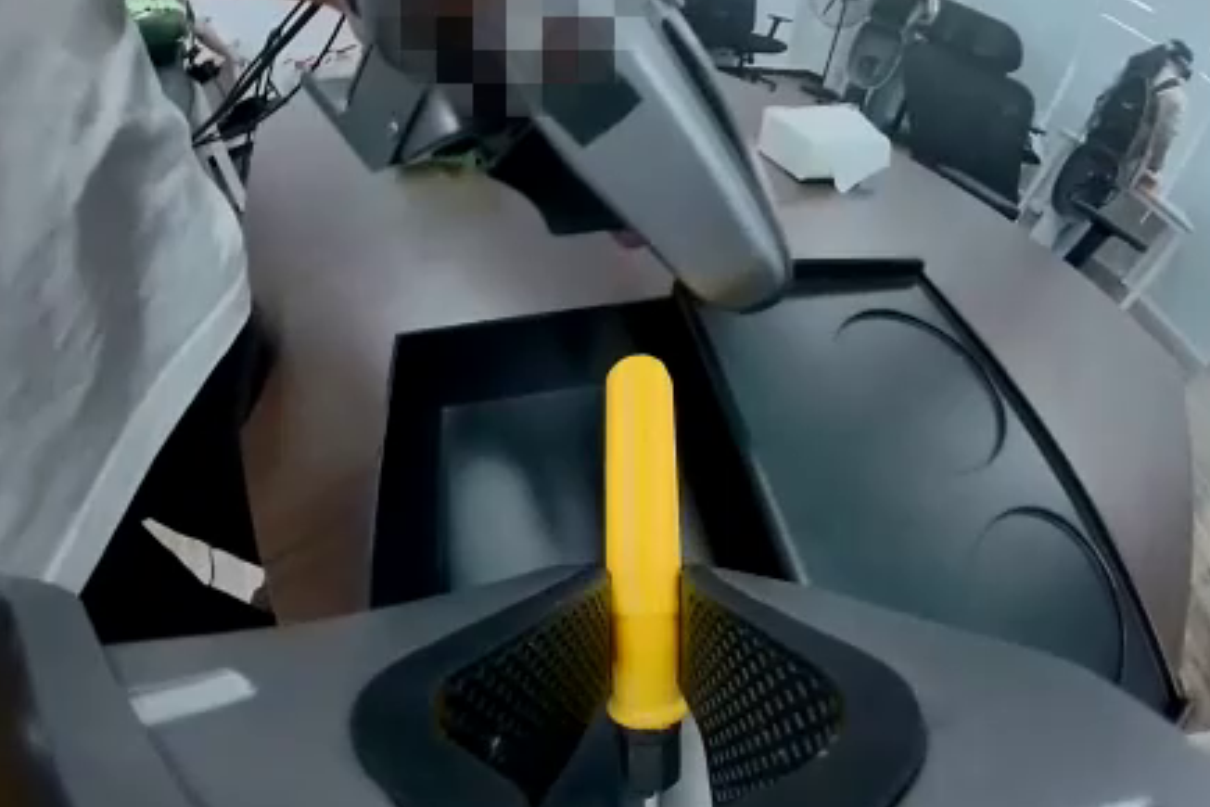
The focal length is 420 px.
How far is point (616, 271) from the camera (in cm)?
29.2
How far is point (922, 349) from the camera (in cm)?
17.2
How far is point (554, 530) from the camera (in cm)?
17.0
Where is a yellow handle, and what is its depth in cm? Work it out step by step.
Location: (641, 396)
Endpoints: (607, 543), (676, 542)
Apparent size = sqrt((676 - 607)^2 + (543 - 542)^2) = 69 px
Real size: about 2.0 cm
Depth = focal length * real size / apparent size = 420 * 2.0 / 69 = 12.2 cm
